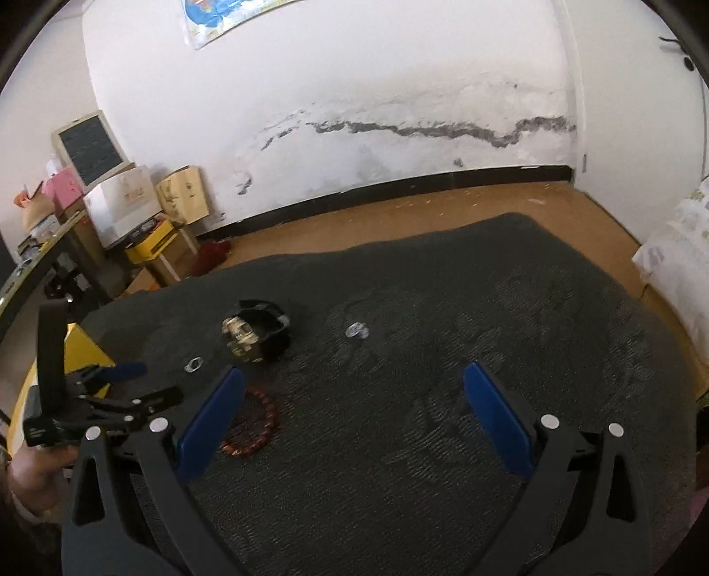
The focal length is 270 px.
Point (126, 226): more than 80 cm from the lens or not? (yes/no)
Yes.
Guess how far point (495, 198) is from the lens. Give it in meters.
About 1.206 m.
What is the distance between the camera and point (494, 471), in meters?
That's 0.127 m.
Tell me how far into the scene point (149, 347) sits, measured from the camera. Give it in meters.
0.317 m or so.
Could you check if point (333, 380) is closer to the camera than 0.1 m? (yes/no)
No.
